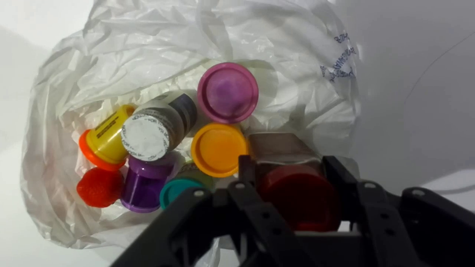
the pink-lidded tub @ (227, 92) est. width ... 0.050 metres
more distant of the orange-lidded tub @ (219, 150) / the purple tub @ (143, 190) ... The purple tub
farther from viewpoint the white-topped bottle @ (160, 125) vs the yellow tub @ (111, 130) ... The yellow tub
